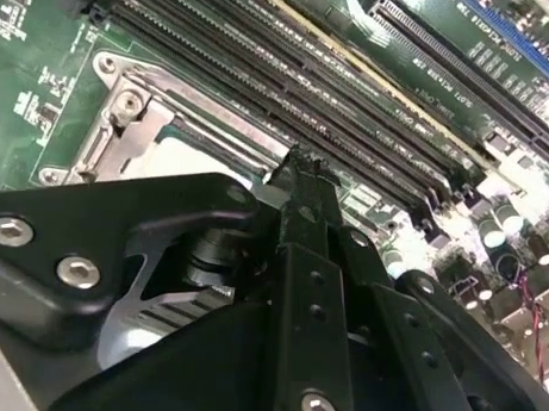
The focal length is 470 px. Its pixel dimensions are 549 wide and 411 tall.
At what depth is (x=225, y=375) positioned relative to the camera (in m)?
0.070

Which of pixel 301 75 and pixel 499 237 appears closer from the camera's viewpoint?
pixel 301 75

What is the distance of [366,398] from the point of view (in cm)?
7.7

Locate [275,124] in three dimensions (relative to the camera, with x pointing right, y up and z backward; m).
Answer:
(0.000, 0.029, -0.168)

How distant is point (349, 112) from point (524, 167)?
0.237 ft

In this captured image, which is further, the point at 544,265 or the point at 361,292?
the point at 544,265

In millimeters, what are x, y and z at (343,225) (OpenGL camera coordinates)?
(19, -5, -128)

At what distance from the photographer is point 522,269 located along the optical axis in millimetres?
192

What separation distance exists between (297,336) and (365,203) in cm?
12.3

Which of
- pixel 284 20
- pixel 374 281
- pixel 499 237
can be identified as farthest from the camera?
pixel 499 237

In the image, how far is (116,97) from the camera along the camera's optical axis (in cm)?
16.0

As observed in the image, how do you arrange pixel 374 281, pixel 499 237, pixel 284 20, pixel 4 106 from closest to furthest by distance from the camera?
pixel 374 281, pixel 284 20, pixel 4 106, pixel 499 237

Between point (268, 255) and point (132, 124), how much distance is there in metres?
0.082

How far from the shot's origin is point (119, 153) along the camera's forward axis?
0.561 ft

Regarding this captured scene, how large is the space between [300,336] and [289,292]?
11mm

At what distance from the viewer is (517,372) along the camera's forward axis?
0.315 feet

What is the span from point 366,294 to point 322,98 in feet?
0.280

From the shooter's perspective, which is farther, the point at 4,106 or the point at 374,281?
the point at 4,106

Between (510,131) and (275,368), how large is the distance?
0.434ft

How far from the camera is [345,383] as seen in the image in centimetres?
7.0

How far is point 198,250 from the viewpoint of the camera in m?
0.106

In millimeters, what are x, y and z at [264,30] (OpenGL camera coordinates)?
(-3, 55, -149)

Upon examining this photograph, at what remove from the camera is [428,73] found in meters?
0.159
